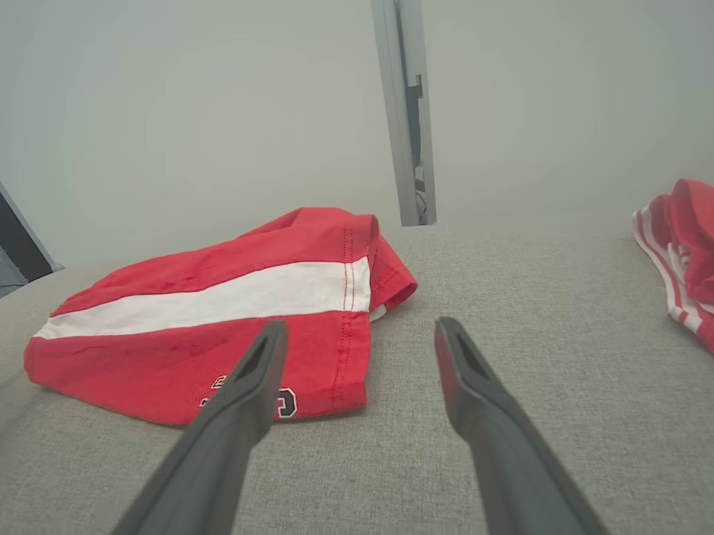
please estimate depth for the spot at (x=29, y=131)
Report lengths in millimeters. 781mm
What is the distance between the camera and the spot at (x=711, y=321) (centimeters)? 19.8cm
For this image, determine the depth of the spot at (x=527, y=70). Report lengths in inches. 23.1in
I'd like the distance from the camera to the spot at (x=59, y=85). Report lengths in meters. 0.719m
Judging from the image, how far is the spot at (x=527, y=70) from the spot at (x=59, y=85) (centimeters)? 85.3cm
